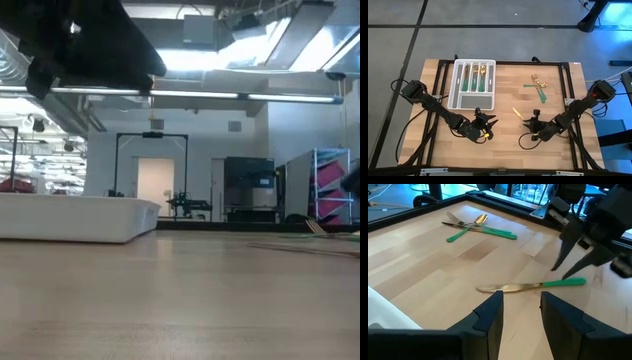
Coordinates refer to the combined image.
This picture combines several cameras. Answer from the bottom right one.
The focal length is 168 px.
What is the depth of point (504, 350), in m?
0.229
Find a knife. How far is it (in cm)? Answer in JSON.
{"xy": [531, 284], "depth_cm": 33.4}
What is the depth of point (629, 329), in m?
0.277
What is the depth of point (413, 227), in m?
0.469
